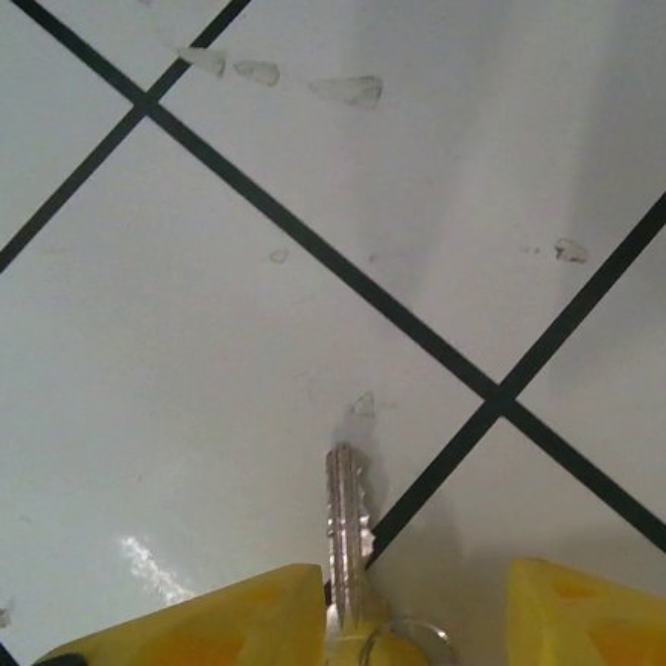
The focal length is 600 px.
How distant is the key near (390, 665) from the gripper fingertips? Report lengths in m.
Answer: About 0.019 m.
